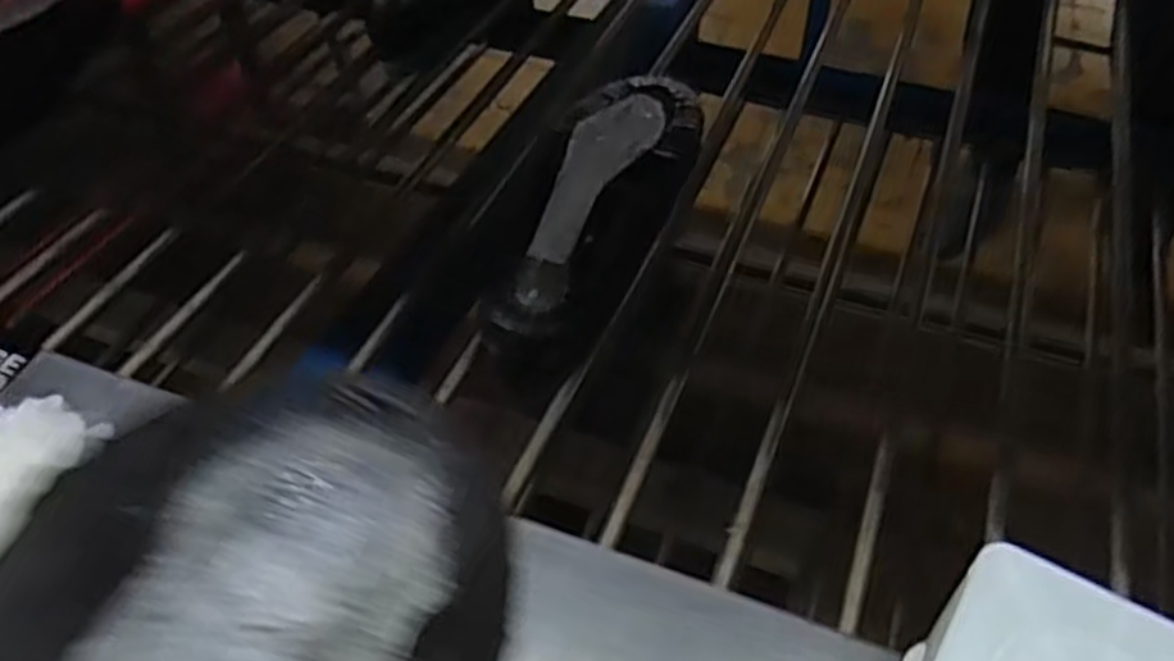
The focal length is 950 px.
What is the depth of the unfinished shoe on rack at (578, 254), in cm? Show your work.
Endpoints: (669, 77), (513, 388)
Physical size ≈ 23.7 cm
Size in the image = sqrt((669 - 513)^2 + (388 - 77)^2) = 348 px
Depth = focal length * physical size / size in the image = 950 * 23.7 / 348 = 64.7 cm
